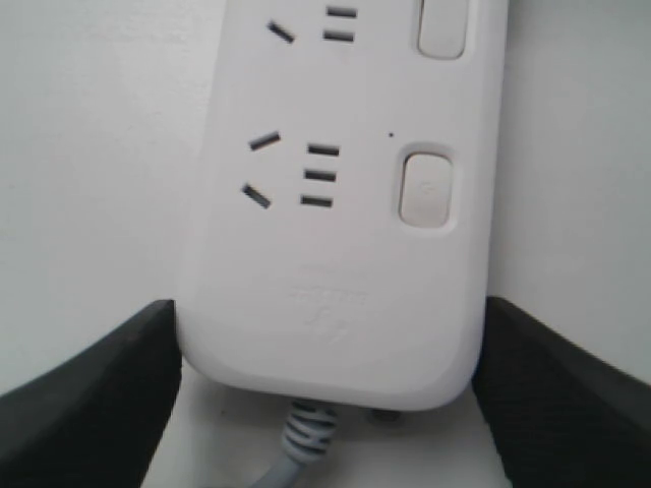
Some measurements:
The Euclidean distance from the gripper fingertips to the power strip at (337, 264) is 0.027 m.
